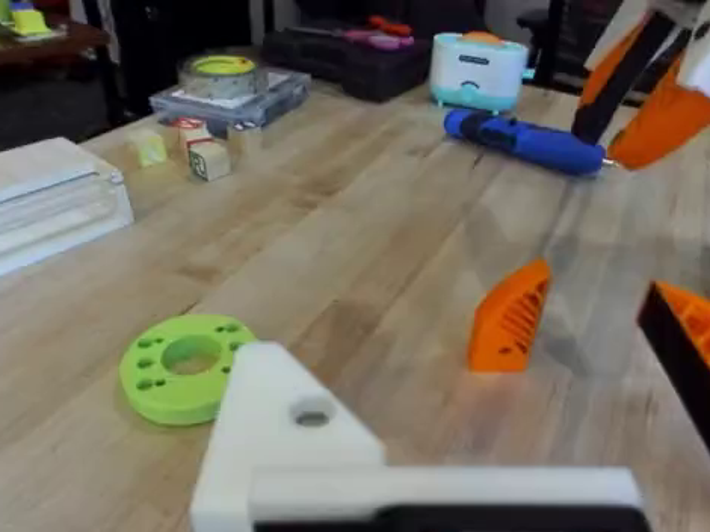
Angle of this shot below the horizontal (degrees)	36 deg
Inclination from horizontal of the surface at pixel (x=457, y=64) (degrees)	88 deg
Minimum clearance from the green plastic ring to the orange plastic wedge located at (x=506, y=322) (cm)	14.8cm
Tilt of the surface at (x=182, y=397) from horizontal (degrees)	8 deg
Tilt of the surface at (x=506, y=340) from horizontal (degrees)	90 deg
